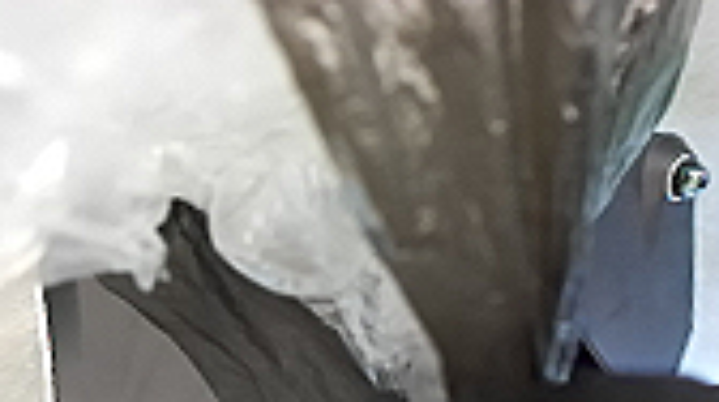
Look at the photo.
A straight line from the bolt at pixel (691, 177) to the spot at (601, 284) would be 165 mm long.
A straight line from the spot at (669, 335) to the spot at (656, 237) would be 131 mm long.
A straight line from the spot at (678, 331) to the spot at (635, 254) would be 140 mm long.
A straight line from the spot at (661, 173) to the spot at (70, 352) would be 572 mm long.
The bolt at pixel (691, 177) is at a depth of 441 mm.
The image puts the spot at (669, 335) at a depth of 478 mm.
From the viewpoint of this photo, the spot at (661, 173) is 443 mm away.
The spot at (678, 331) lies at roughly 486 mm from the camera.
